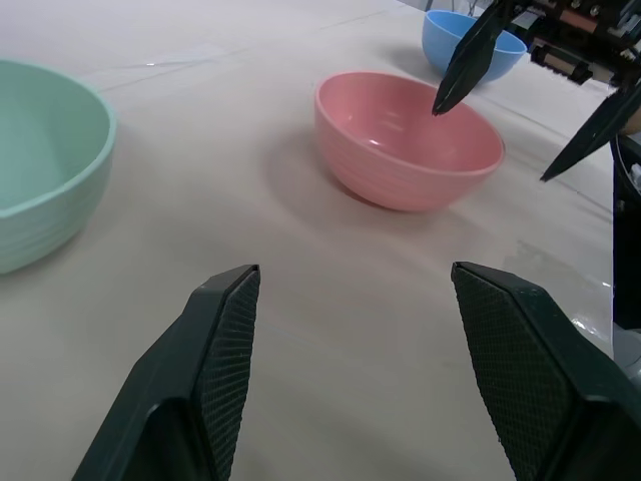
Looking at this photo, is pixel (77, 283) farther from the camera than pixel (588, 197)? No
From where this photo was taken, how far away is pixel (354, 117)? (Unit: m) 0.317 metres
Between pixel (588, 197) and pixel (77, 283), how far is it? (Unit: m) 0.428 metres
